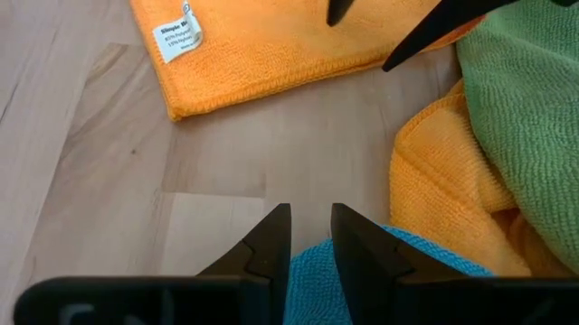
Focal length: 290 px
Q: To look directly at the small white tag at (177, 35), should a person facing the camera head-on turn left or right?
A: Right
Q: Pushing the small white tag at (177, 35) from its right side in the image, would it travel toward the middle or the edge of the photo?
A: The edge
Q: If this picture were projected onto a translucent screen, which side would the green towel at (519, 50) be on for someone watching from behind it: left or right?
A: Left
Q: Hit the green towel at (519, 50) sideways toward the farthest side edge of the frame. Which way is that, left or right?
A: Left
